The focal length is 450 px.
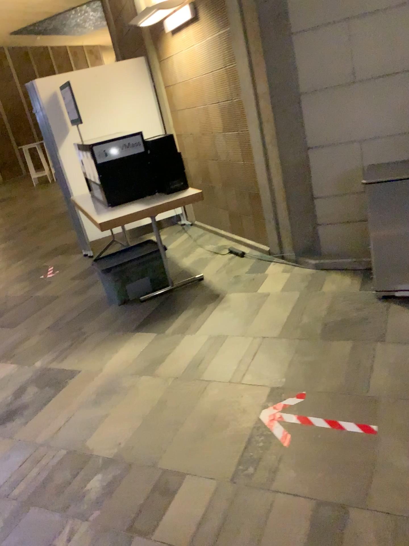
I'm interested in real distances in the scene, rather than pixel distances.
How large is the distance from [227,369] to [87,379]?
88 cm

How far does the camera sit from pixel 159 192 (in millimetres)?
3709

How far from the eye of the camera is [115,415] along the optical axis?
234 centimetres

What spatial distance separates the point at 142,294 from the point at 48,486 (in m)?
1.91

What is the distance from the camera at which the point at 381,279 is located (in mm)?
2881

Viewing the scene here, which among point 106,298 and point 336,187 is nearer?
point 336,187

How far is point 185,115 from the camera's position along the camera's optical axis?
4531mm

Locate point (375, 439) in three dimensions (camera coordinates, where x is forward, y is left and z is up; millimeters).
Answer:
(1821, -692, -695)

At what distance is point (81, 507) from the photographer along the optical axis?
6.02 feet

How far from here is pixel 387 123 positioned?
3.13 metres

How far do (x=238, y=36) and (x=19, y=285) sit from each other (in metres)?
3.29

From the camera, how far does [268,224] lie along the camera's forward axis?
12.1 feet

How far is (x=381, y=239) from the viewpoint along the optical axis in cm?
281

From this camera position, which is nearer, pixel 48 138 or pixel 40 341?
pixel 40 341

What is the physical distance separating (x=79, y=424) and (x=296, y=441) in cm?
113

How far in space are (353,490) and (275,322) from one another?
136 centimetres

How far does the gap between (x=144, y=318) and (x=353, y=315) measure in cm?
150

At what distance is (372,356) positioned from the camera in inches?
91.7

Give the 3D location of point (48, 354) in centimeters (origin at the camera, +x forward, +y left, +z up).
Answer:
(319, 109, -61)

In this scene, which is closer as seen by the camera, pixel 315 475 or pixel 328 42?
pixel 315 475

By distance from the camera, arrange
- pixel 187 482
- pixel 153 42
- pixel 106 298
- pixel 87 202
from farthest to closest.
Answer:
pixel 153 42, pixel 87 202, pixel 106 298, pixel 187 482

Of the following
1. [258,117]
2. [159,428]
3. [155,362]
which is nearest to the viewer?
[159,428]

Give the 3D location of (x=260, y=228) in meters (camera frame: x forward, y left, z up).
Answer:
(3.98, -0.50, 0.34)
